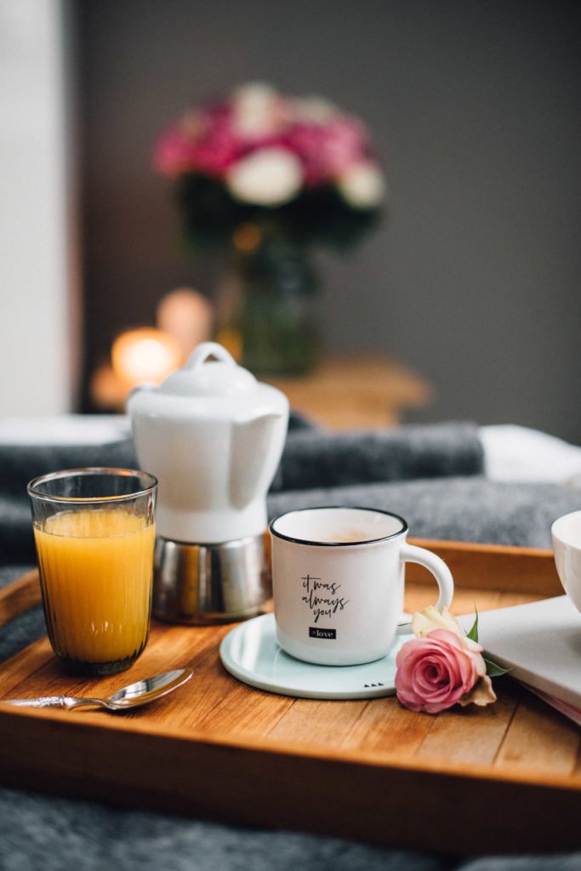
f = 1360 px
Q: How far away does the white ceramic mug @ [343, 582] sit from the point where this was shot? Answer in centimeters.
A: 81.3
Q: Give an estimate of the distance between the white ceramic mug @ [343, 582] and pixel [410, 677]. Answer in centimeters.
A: 7.1
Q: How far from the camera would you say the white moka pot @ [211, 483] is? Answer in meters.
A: 0.899
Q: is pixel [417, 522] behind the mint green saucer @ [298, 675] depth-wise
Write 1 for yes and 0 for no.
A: 1
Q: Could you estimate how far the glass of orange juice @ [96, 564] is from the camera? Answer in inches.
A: 32.7
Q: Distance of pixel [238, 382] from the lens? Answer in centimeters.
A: 91.6
